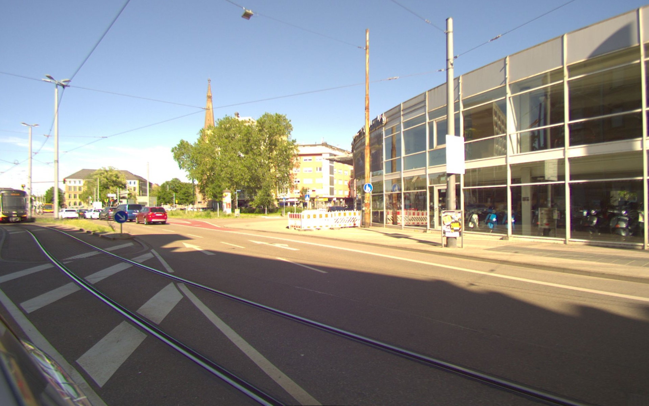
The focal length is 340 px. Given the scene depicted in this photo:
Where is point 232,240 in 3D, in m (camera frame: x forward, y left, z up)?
(16.43, 4.23, -1.81)

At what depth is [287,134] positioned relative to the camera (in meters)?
66.6

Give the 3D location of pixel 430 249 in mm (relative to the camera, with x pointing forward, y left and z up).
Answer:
(11380, -3741, -1557)

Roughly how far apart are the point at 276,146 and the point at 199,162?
16.0 metres

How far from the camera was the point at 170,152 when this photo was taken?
7501 cm

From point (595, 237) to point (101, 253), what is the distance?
641 inches

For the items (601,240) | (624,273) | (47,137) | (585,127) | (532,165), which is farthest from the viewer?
(585,127)

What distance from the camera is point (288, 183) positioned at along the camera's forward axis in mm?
66896

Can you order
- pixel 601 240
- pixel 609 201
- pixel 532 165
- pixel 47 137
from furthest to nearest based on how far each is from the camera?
pixel 609 201 > pixel 47 137 > pixel 532 165 > pixel 601 240

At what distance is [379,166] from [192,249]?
13398 mm

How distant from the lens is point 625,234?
10.7 meters

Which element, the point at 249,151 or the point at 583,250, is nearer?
the point at 583,250

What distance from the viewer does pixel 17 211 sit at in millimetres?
34176

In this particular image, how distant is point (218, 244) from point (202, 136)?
70.8 meters

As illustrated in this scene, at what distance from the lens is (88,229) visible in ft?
75.2

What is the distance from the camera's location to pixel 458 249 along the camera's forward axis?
10.9m

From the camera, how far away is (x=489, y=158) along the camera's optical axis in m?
14.1

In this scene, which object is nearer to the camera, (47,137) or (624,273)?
(624,273)

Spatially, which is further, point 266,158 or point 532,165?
point 266,158

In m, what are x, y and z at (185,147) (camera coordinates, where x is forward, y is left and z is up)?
(74.79, 29.84, 11.74)

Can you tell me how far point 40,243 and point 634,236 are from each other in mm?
22233

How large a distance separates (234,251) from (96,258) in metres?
3.95

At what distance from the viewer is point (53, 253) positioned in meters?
11.2
